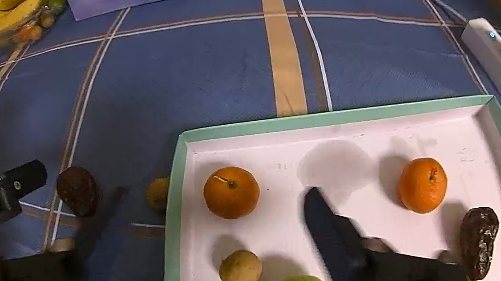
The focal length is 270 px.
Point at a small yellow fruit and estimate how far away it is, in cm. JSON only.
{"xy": [158, 191], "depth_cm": 18.3}
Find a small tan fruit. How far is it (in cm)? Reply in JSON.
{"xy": [240, 267], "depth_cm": 14.2}
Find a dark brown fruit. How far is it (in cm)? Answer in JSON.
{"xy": [77, 191], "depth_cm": 19.0}
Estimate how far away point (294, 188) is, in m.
0.183
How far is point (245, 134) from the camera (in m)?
0.195
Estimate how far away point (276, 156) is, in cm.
19.8
